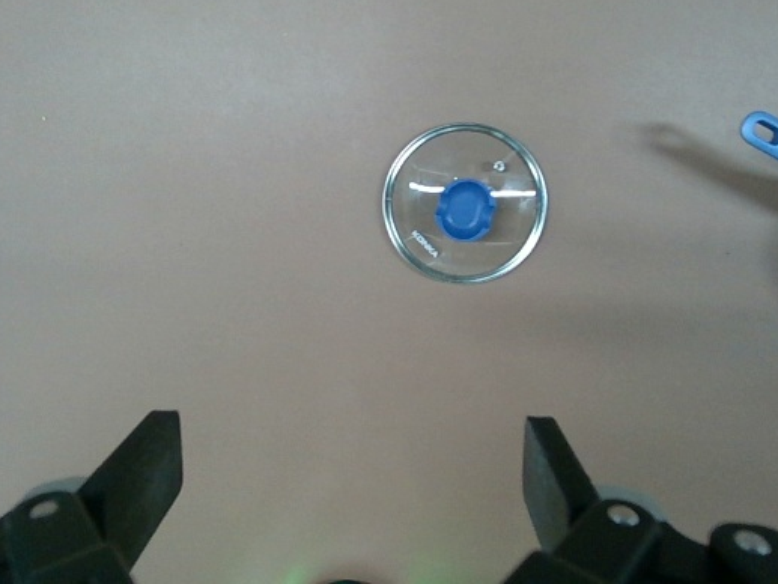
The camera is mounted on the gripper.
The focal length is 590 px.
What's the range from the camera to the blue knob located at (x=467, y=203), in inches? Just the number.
22.5
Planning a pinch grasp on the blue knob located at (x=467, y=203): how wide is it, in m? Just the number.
0.051
